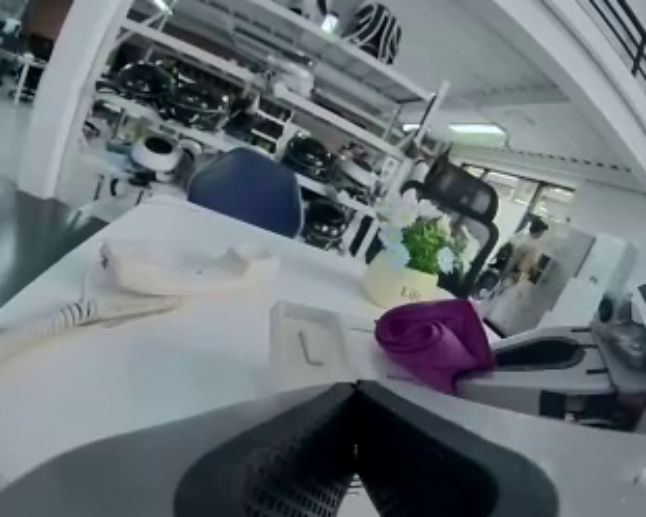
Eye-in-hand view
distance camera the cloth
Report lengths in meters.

0.2 m.

